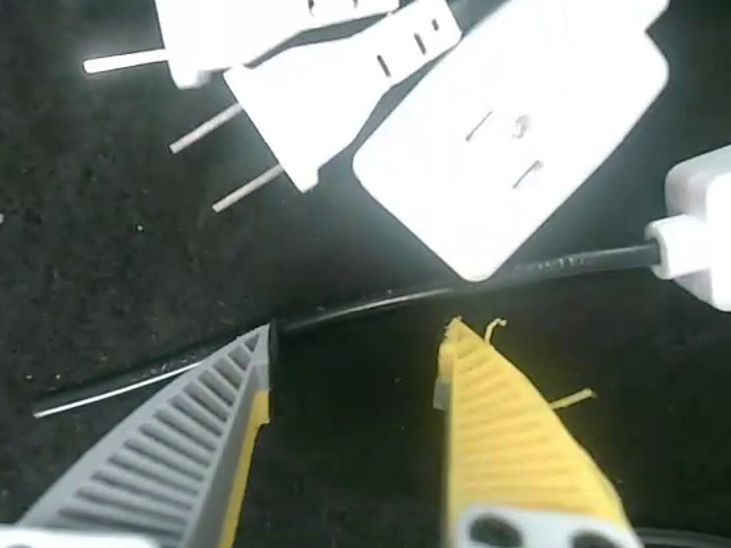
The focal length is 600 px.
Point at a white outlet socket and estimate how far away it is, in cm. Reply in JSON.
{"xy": [507, 125], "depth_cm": 10.2}
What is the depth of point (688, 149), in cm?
12.2
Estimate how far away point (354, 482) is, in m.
0.140
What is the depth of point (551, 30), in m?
0.099
